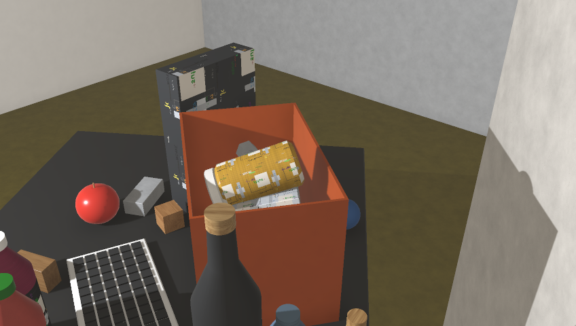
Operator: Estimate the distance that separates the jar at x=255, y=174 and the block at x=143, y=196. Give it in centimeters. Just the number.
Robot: 37.0
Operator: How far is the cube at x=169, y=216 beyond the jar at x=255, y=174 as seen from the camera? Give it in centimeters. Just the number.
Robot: 22.6
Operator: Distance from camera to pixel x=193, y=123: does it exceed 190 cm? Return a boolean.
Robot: false
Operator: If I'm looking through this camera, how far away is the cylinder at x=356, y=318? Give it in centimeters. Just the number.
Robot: 75.0
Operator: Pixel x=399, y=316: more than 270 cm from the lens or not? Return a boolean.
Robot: false
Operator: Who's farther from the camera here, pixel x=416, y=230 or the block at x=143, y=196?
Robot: pixel x=416, y=230
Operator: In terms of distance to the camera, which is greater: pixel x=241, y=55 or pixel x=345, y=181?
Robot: pixel x=345, y=181
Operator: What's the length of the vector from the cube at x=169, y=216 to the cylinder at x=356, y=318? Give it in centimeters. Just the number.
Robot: 38.4
